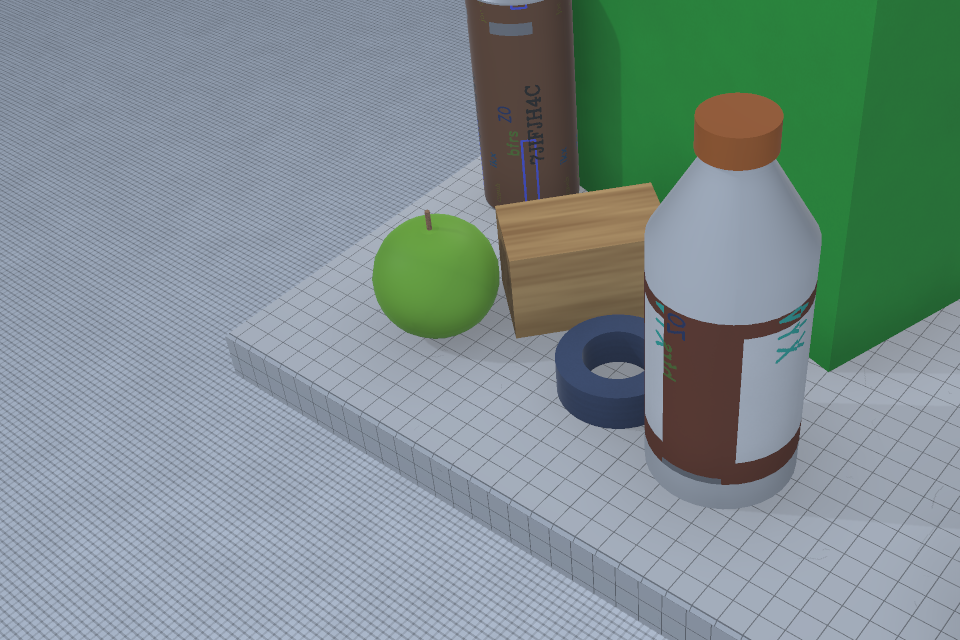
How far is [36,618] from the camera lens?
53.45 inches

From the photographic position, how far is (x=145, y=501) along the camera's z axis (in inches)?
58.17

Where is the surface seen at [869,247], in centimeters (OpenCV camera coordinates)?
(16.7, -3.1, 52.6)

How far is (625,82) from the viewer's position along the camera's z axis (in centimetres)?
61.0

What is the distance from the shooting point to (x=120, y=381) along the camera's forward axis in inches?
64.91

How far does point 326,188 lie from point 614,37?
139.8 centimetres

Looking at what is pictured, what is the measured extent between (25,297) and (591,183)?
53.01 inches

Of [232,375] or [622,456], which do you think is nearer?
[622,456]

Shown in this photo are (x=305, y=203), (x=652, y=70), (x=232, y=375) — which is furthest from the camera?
(x=305, y=203)

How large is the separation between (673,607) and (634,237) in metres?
0.178

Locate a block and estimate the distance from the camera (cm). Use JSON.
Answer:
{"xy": [574, 257], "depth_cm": 57.2}

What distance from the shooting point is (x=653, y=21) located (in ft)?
1.864

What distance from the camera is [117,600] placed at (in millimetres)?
1367

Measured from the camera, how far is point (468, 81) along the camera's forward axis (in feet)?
7.169

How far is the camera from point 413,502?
1.439m

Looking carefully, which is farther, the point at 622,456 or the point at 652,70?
the point at 652,70

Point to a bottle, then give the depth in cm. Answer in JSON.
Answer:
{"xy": [728, 313], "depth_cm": 43.9}

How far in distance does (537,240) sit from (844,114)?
157 millimetres

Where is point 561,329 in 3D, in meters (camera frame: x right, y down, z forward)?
(0.040, 0.005, 0.599)
